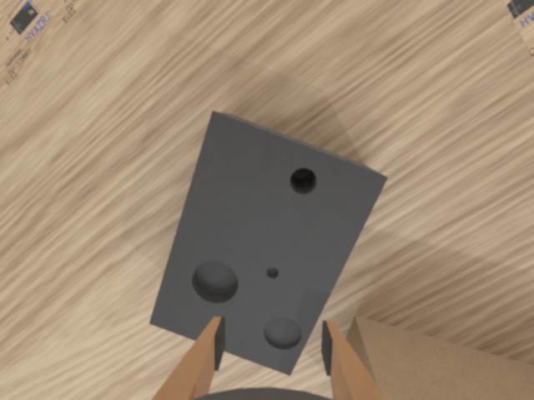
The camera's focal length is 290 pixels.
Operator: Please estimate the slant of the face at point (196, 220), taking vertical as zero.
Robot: approximately 90 deg
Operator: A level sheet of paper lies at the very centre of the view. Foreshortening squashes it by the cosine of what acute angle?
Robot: approximately 15 deg
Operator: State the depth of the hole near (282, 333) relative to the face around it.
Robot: approximately 0.5cm
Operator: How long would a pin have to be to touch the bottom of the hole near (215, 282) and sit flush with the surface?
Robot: approximately 1.2cm
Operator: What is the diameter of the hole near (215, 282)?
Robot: approximately 3.6cm
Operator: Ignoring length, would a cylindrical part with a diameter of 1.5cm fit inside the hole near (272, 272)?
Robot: no
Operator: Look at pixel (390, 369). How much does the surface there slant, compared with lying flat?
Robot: approximately 90 deg
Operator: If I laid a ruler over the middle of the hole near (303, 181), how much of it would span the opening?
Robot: approximately 1.8cm
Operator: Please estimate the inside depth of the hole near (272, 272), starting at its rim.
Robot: approximately 0.5cm
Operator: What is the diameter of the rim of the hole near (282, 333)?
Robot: approximately 3.0cm
